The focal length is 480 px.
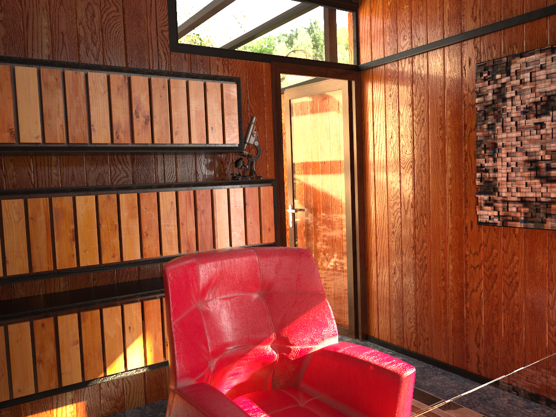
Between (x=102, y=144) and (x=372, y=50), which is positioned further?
(x=372, y=50)

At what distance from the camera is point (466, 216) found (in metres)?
2.75

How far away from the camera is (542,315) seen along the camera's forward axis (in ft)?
7.95

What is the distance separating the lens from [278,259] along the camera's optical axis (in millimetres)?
1740

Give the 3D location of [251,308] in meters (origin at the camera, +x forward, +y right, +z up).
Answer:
(1.72, -0.10, -0.36)

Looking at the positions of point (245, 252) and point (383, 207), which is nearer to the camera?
point (245, 252)

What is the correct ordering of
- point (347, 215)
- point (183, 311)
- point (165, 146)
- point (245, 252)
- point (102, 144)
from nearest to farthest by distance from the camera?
point (183, 311) → point (245, 252) → point (102, 144) → point (165, 146) → point (347, 215)

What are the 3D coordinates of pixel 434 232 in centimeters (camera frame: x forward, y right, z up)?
(295, 96, -15)

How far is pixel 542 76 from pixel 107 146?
6.76 ft

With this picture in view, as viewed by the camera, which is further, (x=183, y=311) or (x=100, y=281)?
(x=100, y=281)

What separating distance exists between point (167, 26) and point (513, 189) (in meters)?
2.01

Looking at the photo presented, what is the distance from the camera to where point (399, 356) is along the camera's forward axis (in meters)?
3.18

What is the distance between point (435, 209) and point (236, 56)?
1.51 metres

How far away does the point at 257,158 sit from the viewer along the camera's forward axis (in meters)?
2.71

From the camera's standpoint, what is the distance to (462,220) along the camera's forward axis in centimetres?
277

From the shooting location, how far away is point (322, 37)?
3229mm

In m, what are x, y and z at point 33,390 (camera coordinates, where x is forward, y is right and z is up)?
(2.03, -1.03, -0.77)

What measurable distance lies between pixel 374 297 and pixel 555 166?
156cm

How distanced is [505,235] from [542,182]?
0.37 meters

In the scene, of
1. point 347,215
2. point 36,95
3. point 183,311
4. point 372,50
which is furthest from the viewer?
point 347,215

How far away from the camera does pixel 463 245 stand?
9.13 ft

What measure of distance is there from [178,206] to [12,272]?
2.51 ft

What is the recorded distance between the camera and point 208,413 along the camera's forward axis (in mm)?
1158
